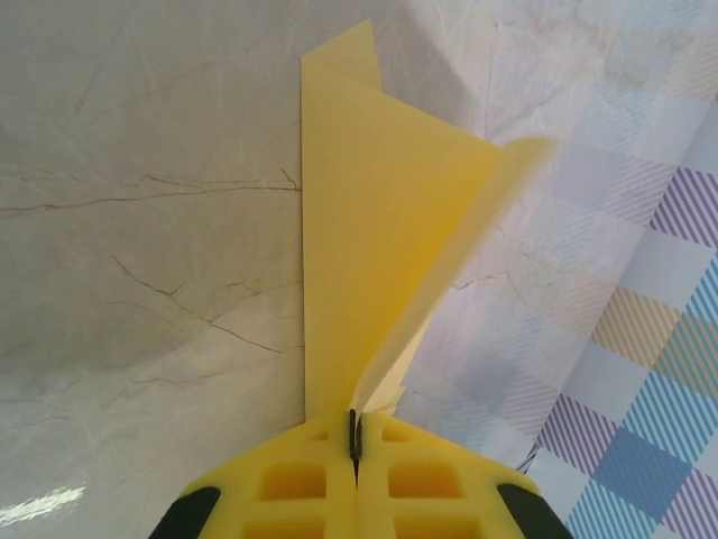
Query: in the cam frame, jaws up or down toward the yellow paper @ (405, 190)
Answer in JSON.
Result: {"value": "up"}
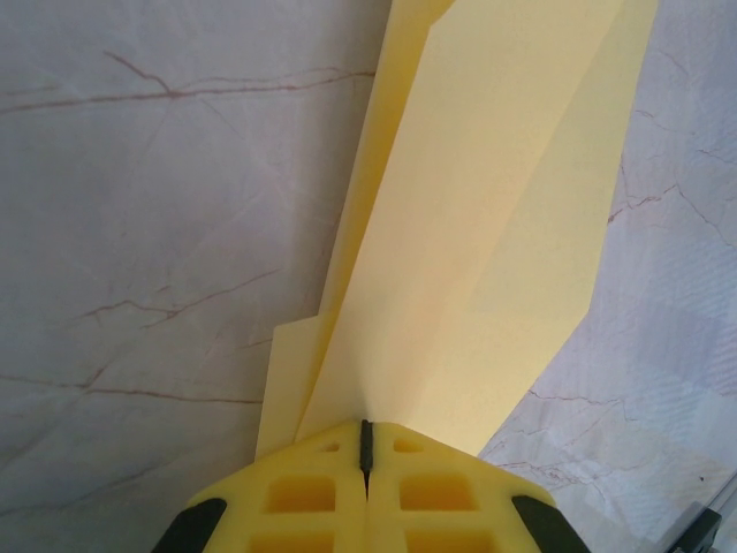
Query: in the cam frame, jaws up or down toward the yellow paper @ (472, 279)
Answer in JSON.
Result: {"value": "up"}
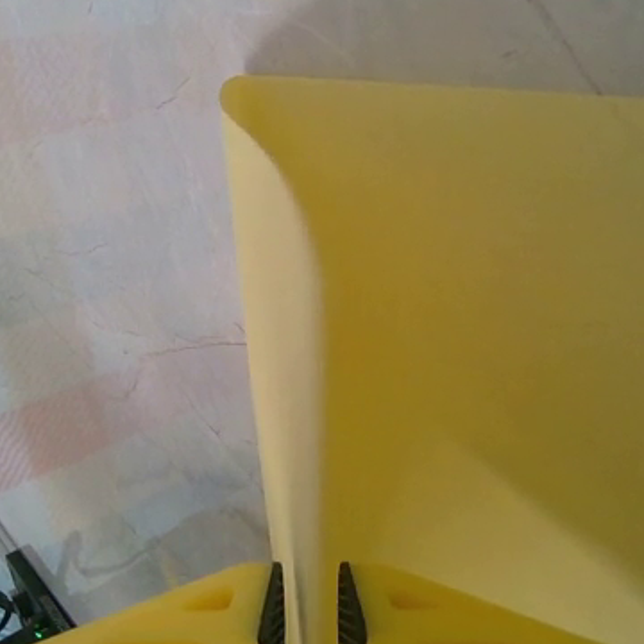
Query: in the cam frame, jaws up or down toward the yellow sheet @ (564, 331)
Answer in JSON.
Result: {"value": "up"}
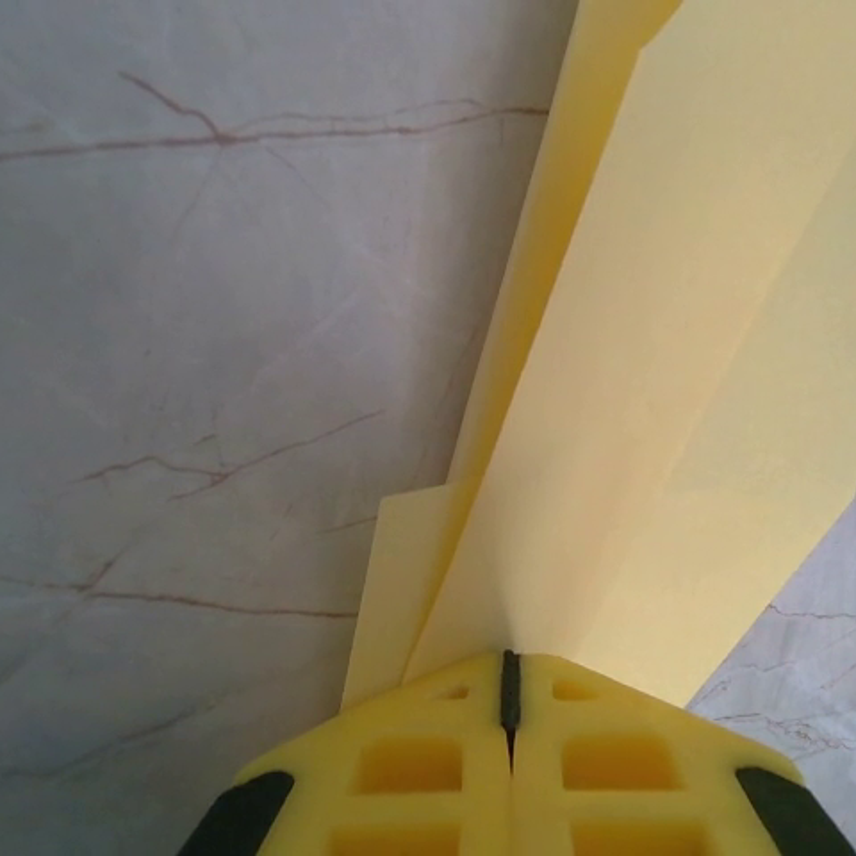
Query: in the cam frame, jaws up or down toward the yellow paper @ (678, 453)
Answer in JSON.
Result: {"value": "up"}
